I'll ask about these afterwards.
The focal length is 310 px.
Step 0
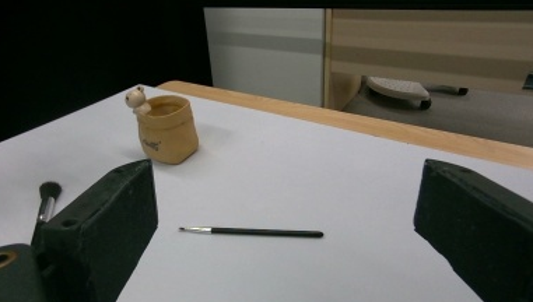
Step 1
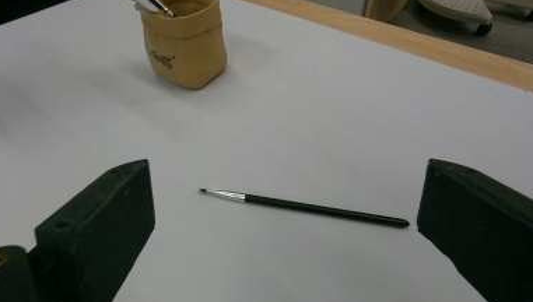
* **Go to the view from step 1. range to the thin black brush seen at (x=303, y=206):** 8.6 inches
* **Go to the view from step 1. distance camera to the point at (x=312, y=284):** 7.2 inches
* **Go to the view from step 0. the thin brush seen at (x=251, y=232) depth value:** 12.1 inches
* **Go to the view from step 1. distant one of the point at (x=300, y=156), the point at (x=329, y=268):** the point at (x=300, y=156)
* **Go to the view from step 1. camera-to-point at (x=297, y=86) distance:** 12.5 inches
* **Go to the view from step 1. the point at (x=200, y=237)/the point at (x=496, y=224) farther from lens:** the point at (x=200, y=237)
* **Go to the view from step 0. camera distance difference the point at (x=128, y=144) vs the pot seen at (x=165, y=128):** 3.5 inches
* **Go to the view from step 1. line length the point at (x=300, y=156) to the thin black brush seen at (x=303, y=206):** 2.0 inches
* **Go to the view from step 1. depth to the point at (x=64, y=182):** 9.3 inches
